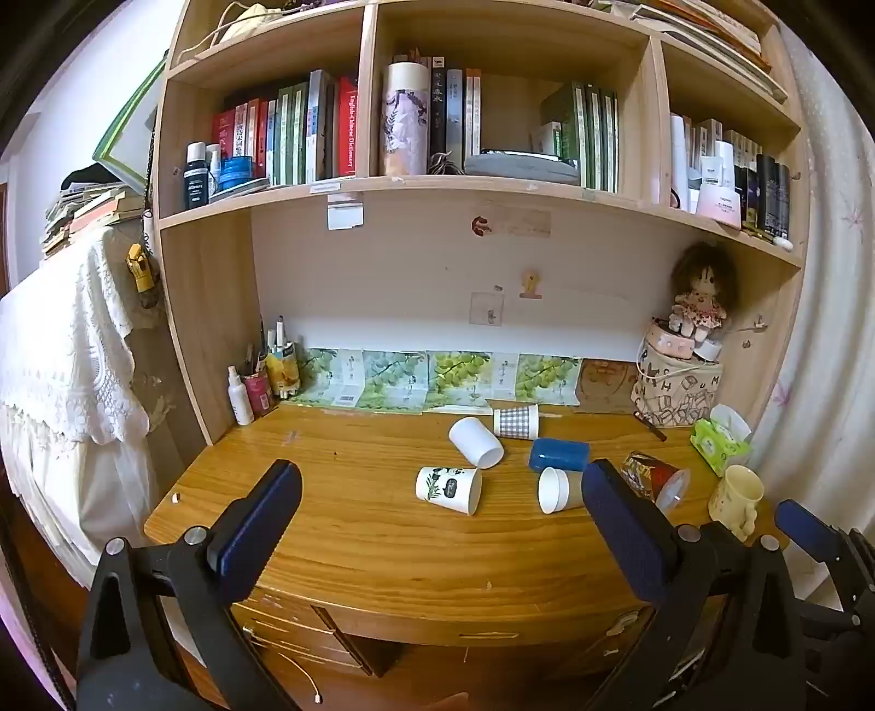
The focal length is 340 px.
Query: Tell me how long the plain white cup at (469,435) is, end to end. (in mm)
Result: 101 millimeters
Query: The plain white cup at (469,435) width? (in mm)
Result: 59 millimeters
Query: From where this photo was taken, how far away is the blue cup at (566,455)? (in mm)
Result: 508 millimeters
